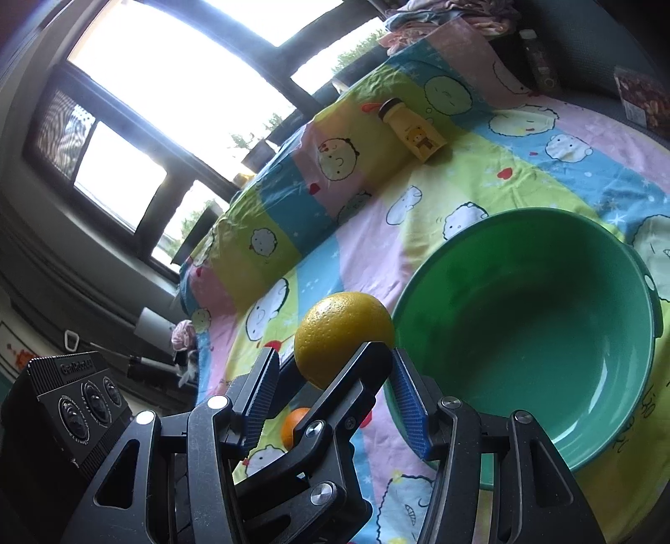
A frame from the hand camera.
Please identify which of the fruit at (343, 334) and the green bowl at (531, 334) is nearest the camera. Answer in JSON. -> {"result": "fruit"}
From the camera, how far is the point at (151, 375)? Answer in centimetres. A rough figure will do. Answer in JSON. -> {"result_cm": 115}
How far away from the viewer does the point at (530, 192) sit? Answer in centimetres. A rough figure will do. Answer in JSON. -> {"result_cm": 24}
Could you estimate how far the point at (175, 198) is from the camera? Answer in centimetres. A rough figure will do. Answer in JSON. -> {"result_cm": 110}
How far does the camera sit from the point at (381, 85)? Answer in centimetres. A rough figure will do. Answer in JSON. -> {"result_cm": 43}
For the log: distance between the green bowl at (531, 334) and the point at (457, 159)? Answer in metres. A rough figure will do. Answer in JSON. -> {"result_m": 0.33}
